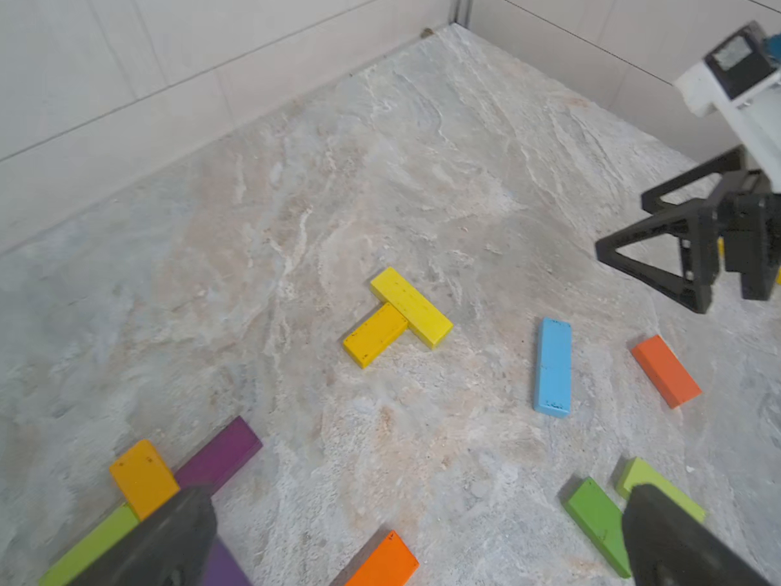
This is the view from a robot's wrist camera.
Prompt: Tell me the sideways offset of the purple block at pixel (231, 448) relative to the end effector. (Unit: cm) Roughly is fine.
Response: 15 cm to the left.

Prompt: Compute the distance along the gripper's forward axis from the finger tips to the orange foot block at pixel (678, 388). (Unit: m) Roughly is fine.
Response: 0.24 m.

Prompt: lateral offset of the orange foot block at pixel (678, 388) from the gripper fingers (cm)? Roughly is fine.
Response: 23 cm to the right.

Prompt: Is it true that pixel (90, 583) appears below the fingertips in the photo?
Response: Yes.

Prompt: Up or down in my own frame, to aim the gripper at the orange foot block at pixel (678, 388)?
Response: Down.

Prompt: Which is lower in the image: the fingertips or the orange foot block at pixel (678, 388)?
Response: The fingertips.

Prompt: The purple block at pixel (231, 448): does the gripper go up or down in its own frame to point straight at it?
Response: Down.

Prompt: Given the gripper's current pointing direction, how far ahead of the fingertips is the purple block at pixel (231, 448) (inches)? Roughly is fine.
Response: 7 in.

